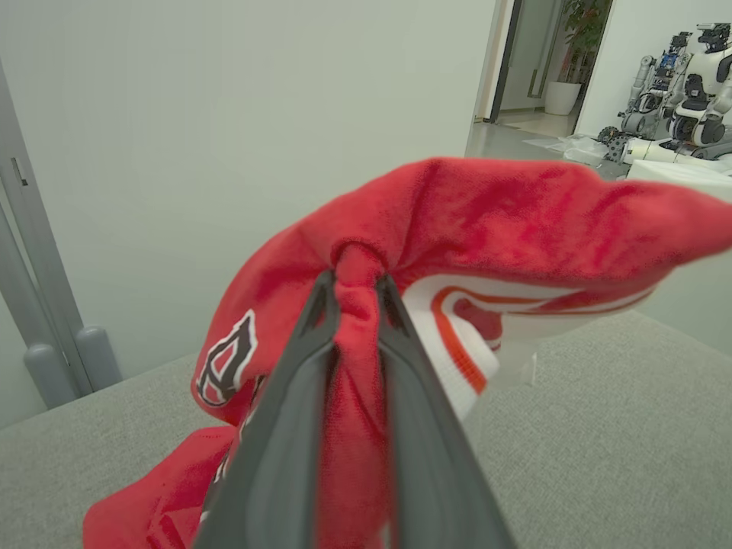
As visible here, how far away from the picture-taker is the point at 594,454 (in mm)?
302

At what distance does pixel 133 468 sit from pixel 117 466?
12 millimetres

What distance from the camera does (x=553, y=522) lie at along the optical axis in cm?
25.0

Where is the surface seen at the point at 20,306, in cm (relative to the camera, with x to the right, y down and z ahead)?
(-45.9, 4.3, 45.5)

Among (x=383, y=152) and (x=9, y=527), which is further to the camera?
(x=383, y=152)

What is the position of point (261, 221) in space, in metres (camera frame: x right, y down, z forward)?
(-0.188, -0.096, 0.662)

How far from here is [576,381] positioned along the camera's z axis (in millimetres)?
374

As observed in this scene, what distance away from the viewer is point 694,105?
9.080 ft

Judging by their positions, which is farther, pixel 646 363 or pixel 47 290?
pixel 47 290

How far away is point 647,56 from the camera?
10.633 ft

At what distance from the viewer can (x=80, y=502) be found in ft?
0.720

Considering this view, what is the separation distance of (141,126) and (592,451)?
609 millimetres

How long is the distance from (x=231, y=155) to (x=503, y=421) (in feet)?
1.695

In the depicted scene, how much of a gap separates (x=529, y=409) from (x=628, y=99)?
4.028m

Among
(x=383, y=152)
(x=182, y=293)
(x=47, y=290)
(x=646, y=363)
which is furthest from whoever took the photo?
(x=383, y=152)

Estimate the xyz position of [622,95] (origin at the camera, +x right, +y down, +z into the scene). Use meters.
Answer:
(2.326, -1.623, 3.382)

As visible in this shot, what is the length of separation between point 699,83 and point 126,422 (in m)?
3.945

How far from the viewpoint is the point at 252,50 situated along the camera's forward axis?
0.525 m

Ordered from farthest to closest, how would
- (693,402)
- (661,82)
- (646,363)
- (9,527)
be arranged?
1. (661,82)
2. (646,363)
3. (693,402)
4. (9,527)

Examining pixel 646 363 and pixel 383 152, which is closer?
pixel 646 363

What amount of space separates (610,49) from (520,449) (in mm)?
4360

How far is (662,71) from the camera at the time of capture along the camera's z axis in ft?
10.243

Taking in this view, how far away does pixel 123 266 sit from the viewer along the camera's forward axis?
1.725 ft
